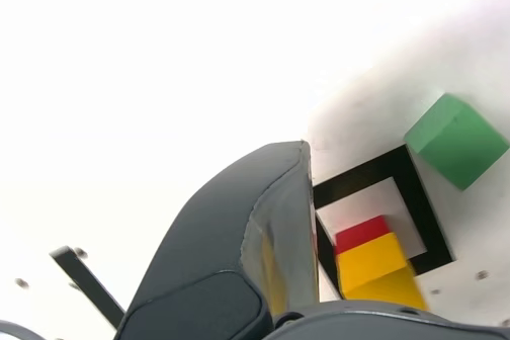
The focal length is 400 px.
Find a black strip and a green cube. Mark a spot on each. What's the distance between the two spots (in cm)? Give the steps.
Black strip: pixel (66, 257), depth: about 31.6 cm
Green cube: pixel (454, 140), depth: about 23.2 cm
Offset in the image plane: about 29.3 cm
Depth offset = 31.6 - 23.2 = 8.4 cm
Distance = sqrt(offset in the image plane^2 + depth offset^2) = sqrt(29.3^2 + 8.4^2) = 30.5 cm
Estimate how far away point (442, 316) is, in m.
0.329
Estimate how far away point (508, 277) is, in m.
0.313
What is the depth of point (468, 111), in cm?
22.6
